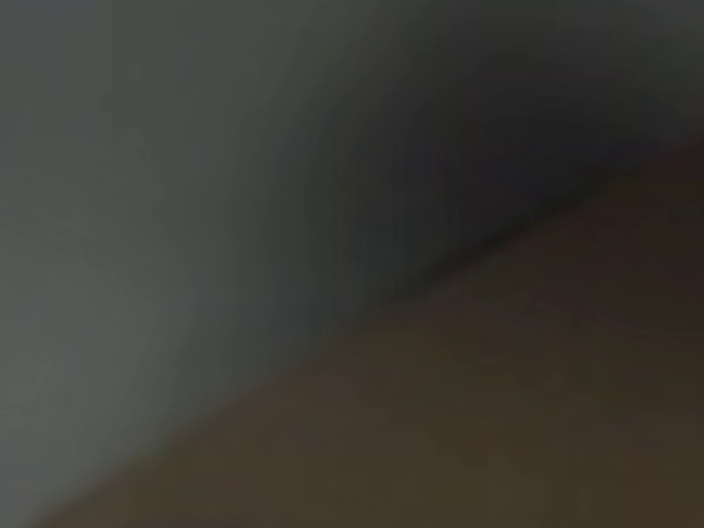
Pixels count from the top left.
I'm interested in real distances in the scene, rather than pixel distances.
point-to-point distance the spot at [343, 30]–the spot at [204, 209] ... 0.179 metres
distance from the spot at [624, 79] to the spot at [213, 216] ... 0.372 metres
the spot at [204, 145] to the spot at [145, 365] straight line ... 0.188 metres
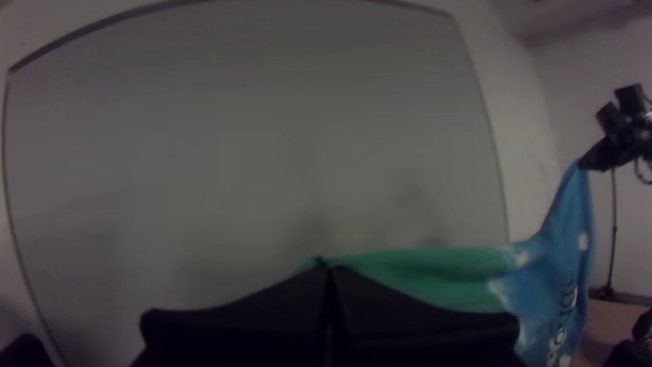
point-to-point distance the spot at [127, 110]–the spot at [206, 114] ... 0.239 metres
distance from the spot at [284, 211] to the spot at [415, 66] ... 0.735 metres
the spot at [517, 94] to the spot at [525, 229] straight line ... 0.778 metres
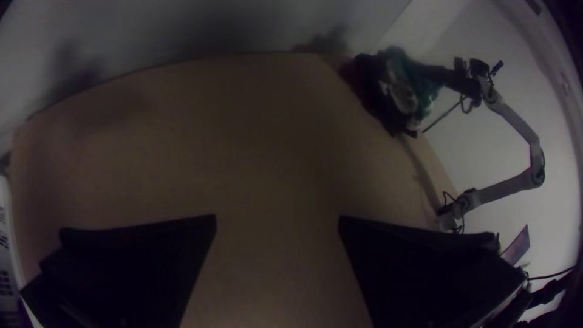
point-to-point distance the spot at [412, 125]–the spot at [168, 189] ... 0.647 metres
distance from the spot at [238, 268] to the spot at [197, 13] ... 0.571 metres
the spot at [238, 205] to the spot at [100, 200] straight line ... 0.214 metres
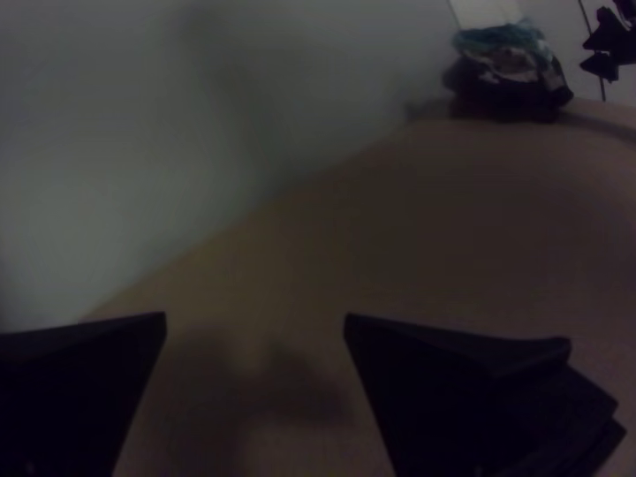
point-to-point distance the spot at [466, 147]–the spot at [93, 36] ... 0.748 metres
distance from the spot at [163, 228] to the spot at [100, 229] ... 0.148 metres
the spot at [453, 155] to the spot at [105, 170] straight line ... 0.651 metres
